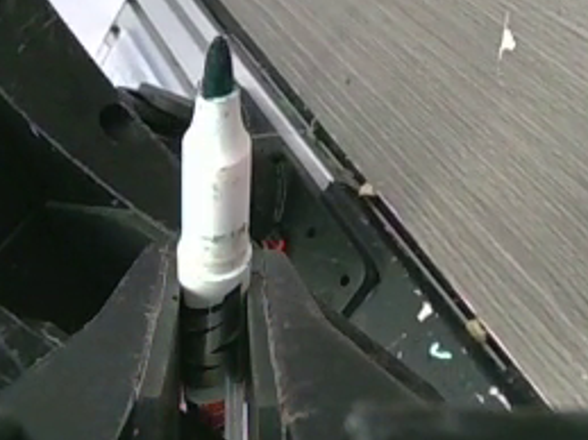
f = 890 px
The picture puts the surface at (423,277) at a depth of 42.6cm.
The picture puts the surface at (464,223) at a depth of 41.4cm.
The picture puts the surface at (21,273) at a depth of 17.6cm.
The picture puts the surface at (32,336) at a depth of 14.3cm.
The picture puts the surface at (294,193) at a depth of 49.4cm.
The picture puts the surface at (341,37) at a depth of 51.3cm.
